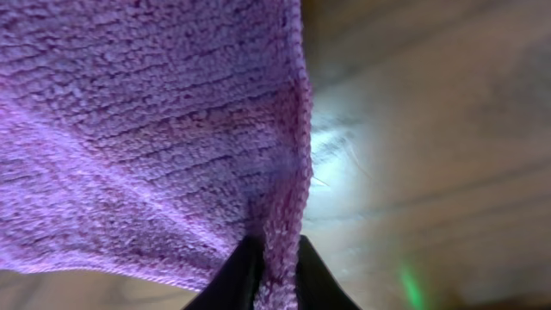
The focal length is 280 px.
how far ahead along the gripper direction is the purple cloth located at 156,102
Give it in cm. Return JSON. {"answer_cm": 0.9}
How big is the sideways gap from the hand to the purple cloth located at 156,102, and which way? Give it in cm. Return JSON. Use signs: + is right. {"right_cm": -3.4}
